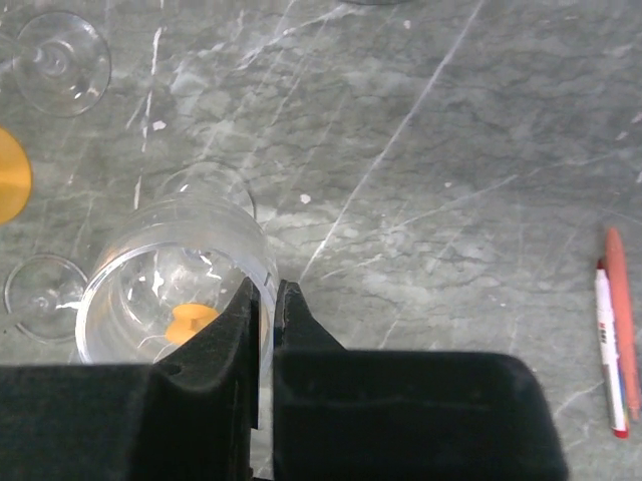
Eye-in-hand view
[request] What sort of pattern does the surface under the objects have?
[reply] It has a marbled pattern of pale veins running across grey.
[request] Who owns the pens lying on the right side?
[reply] The photo can't show who owns the pens, so I can't tell.
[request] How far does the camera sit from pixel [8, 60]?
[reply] 28.0 cm
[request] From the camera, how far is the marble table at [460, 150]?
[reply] 29.9 cm
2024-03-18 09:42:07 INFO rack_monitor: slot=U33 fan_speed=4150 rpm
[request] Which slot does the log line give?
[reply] Slot U33
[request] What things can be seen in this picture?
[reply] Clear glassware, orange objects, pens, a grey marbled surface and black gripper jaws.
